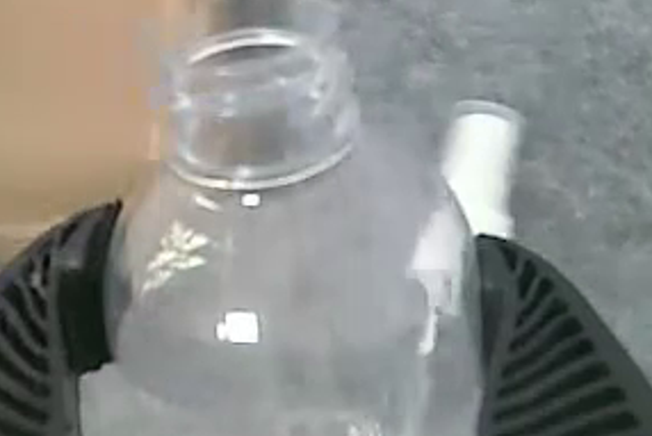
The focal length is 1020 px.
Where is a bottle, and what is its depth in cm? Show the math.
Position in the image: (292, 279)
Endpoints: (111, 320), (475, 302)
Size in the image = sqrt((475 - 111)^2 + (320 - 302)^2) = 364 px
Physical size ≈ 4.3 cm
Depth = focal length * physical size / size in the image = 1020 * 4.3 / 364 = 12.0 cm
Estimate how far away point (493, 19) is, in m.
0.282
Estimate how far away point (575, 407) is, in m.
0.099
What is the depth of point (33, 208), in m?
0.272
